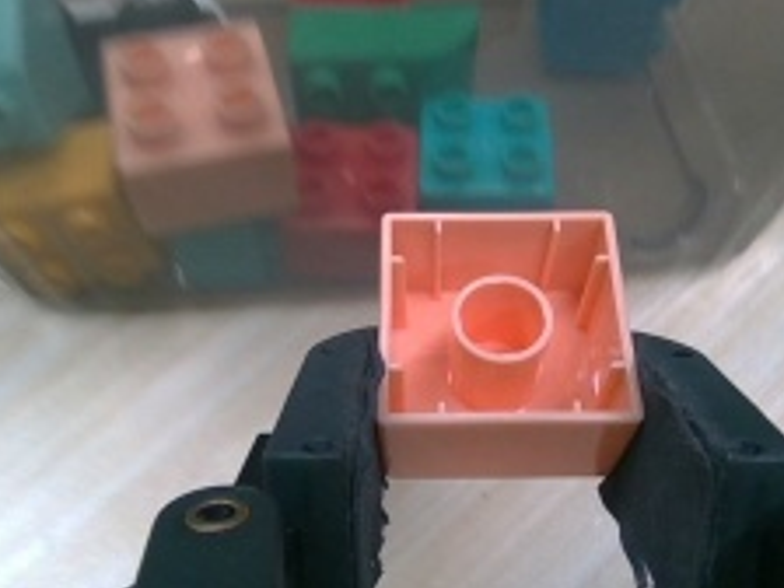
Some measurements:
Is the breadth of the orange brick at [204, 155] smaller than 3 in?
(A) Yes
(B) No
(A) Yes
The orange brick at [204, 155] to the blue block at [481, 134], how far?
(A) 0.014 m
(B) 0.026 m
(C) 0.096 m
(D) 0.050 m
(D) 0.050 m
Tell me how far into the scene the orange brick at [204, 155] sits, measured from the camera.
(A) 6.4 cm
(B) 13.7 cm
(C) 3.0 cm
(B) 13.7 cm
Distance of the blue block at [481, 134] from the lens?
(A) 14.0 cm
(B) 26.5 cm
(A) 14.0 cm
